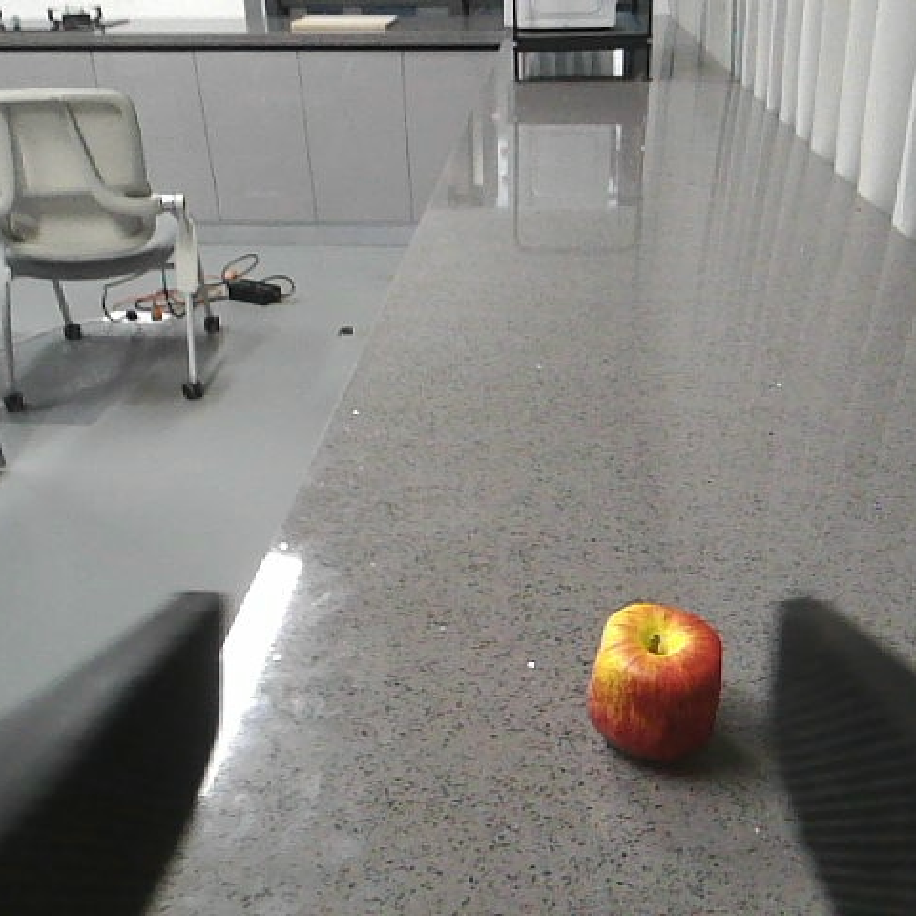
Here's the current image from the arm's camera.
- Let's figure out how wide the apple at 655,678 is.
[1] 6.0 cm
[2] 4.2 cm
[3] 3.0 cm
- 1
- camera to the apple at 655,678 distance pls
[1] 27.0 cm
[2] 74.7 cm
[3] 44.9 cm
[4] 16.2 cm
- 3
